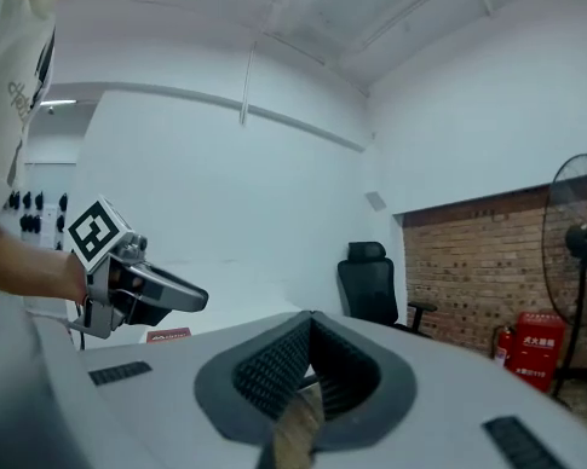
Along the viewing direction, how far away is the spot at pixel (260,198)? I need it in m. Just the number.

1.18

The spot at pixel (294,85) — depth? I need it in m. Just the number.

1.32

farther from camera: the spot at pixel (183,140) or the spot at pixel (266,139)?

spot at pixel (266,139)

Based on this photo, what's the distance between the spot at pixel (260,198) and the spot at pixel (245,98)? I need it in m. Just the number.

0.75

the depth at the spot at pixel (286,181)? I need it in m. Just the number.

1.28

